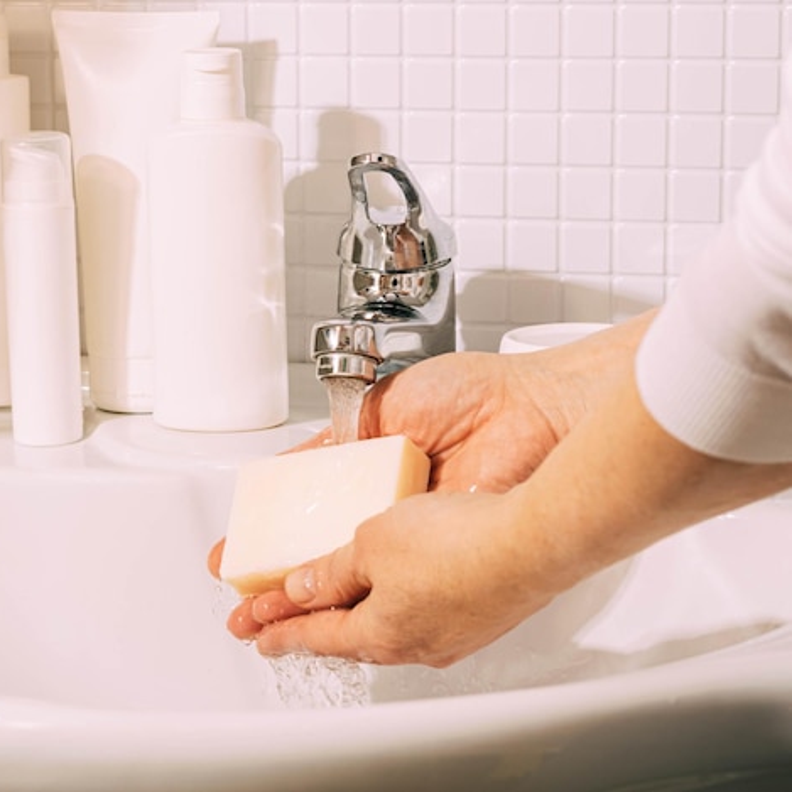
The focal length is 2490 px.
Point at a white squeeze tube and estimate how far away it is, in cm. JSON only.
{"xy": [117, 176], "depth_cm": 117.6}
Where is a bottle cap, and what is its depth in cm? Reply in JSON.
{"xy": [37, 169], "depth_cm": 112.2}
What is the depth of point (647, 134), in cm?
119.4
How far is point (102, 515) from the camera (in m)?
1.108
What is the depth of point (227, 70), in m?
1.123
